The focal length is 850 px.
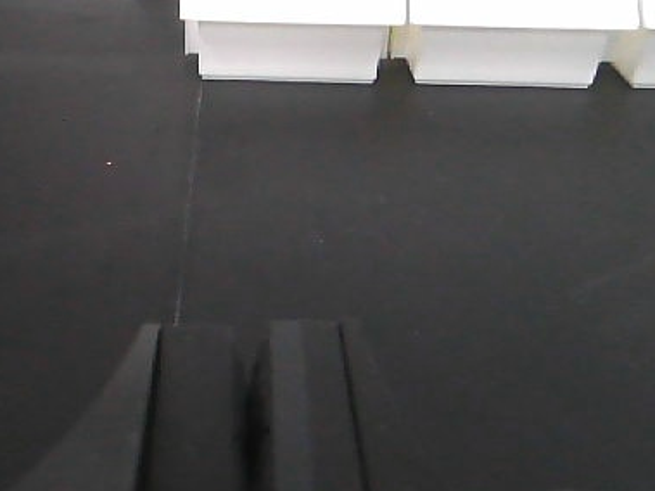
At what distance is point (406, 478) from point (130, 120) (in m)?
0.484

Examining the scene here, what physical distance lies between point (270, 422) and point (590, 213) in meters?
0.422

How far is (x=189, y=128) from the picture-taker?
0.534 metres

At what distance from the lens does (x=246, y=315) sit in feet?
1.257

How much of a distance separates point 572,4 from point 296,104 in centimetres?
20.0

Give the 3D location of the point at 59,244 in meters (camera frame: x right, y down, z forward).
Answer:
(-0.133, 0.000, 0.417)

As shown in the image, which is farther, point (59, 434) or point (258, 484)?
point (59, 434)

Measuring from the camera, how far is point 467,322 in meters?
0.394

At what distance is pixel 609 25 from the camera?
589 mm

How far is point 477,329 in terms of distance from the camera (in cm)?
39.1

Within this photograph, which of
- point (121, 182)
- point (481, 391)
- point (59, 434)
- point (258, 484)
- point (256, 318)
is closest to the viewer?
point (258, 484)

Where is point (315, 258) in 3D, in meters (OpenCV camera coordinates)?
(-0.006, 0.006, 0.425)

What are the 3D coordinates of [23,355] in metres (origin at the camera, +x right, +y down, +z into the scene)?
(-0.126, 0.046, 0.350)

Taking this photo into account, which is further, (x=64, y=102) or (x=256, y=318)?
(x=64, y=102)

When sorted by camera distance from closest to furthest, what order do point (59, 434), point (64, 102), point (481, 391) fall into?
point (59, 434) < point (481, 391) < point (64, 102)

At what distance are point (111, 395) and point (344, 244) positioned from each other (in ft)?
1.125

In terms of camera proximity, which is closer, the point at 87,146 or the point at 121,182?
the point at 121,182

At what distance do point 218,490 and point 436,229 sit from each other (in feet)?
1.246

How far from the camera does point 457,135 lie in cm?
55.4

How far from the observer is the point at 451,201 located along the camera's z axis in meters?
0.482

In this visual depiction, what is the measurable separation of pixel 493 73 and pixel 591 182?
0.140m

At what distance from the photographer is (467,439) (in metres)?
0.334

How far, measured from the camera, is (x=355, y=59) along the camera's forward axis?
602 millimetres
